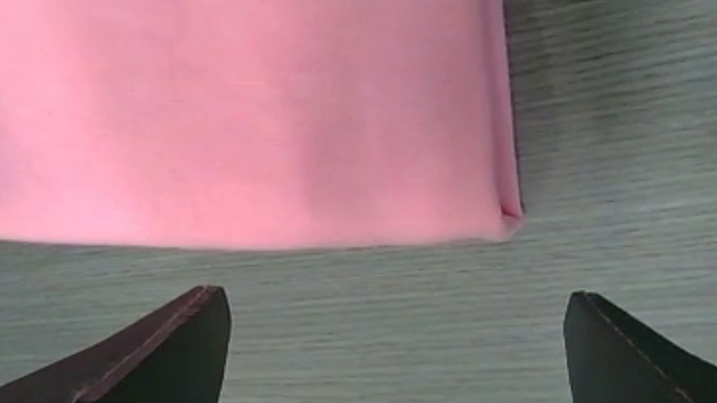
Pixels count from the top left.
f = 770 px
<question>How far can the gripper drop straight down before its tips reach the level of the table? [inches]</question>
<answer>2.3</answer>
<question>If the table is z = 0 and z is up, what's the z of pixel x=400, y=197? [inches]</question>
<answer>0.6</answer>
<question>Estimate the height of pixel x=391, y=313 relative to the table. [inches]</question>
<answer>0.0</answer>
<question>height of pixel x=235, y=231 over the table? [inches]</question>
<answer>0.8</answer>
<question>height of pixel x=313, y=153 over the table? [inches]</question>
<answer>0.6</answer>
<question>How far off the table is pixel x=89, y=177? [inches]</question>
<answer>0.7</answer>
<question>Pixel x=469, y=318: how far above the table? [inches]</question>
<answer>0.0</answer>
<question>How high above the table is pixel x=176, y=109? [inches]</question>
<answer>0.6</answer>
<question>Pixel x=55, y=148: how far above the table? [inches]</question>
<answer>0.7</answer>
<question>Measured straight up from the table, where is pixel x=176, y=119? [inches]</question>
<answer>0.6</answer>
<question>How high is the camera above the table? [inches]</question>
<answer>6.9</answer>
